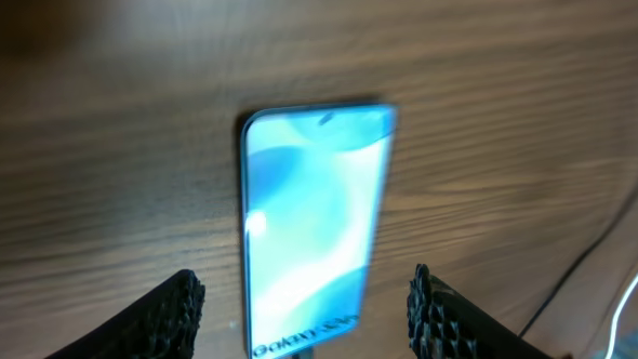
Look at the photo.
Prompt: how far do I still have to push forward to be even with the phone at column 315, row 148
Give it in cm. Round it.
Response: 7 centimeters.

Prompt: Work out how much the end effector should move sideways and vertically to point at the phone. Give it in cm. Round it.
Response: 0 centimeters to the right, then 1 centimeter up.

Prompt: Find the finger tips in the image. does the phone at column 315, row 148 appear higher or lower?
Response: In the image, the phone at column 315, row 148 appears higher than the finger tips.

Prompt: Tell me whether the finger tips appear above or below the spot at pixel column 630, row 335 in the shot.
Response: The finger tips appear above the spot at pixel column 630, row 335 in the shot.

